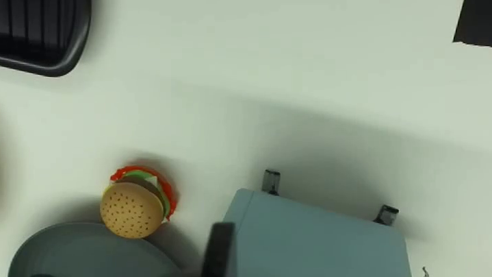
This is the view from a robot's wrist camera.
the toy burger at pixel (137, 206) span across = 8.0 centimetres
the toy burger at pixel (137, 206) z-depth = 52.8 centimetres
